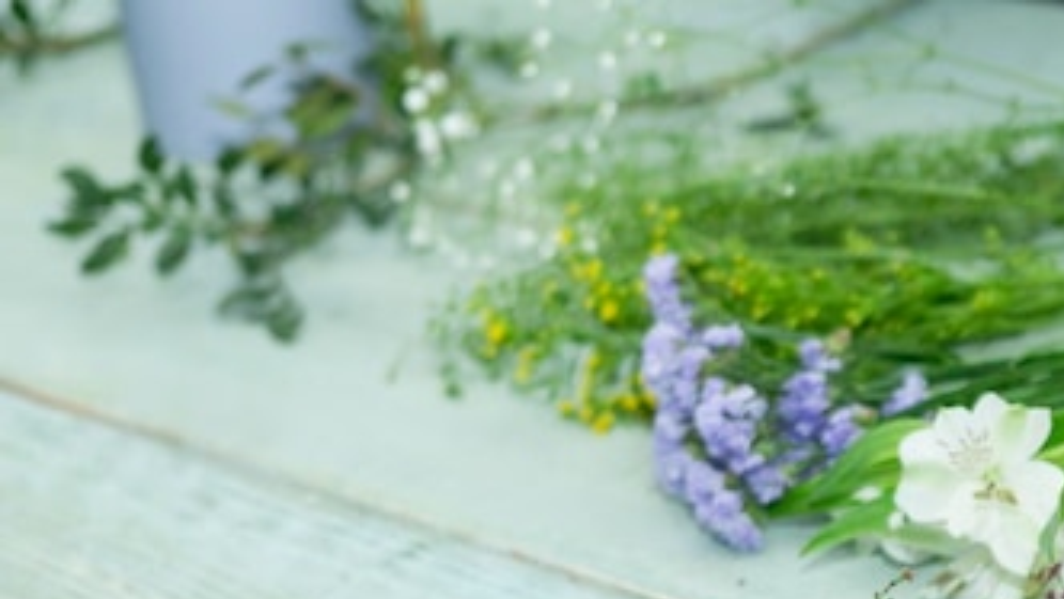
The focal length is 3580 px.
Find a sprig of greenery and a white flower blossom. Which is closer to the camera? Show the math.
Sprig of greenery: at (254, 193), depth ≈ 178.2 cm
White flower blossom: at (982, 478), depth ≈ 127.3 cm
Comparison: 127.3 < 178.2
Answer: white flower blossom
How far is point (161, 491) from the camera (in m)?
1.475
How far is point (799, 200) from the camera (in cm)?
157.2
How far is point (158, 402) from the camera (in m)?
1.552
